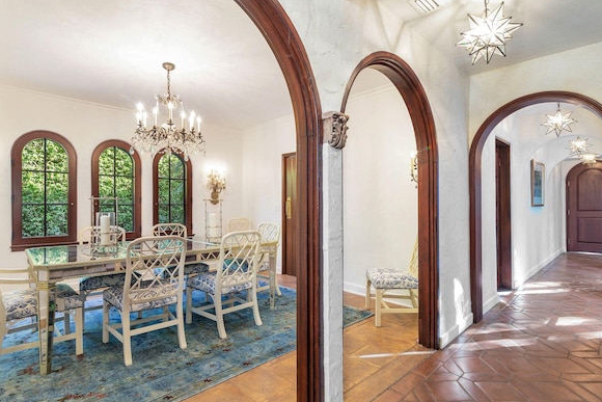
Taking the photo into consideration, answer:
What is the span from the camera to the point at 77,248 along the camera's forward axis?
3.06 m

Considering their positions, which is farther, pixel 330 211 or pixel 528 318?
pixel 528 318

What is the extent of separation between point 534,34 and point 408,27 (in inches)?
42.2

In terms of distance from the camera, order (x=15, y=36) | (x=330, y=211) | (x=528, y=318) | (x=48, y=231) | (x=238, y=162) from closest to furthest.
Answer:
(x=330, y=211)
(x=15, y=36)
(x=528, y=318)
(x=48, y=231)
(x=238, y=162)

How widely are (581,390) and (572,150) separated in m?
5.57

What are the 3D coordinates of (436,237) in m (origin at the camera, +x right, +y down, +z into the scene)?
(1.15, 0.31, 2.72)

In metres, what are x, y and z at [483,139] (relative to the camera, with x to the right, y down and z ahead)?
(1.90, -0.64, 3.38)

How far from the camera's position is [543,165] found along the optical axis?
6.49 m

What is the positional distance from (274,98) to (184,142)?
1.52 m

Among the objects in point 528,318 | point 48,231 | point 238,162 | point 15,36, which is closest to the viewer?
point 15,36

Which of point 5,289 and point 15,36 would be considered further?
point 5,289

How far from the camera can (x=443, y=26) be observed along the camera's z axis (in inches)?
101

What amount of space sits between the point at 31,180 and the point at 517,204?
683 cm

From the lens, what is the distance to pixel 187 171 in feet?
17.8

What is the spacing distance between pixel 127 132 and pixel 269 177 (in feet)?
7.86

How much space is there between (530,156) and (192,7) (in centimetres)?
549

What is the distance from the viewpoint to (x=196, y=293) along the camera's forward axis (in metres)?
4.41

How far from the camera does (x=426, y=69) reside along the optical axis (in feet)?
9.03

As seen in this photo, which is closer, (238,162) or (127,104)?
(127,104)

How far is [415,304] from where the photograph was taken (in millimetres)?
3460

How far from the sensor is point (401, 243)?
3.89m

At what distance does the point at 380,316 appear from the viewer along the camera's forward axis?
318cm

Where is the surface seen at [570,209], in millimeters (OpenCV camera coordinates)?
(7339, 236, 8874)
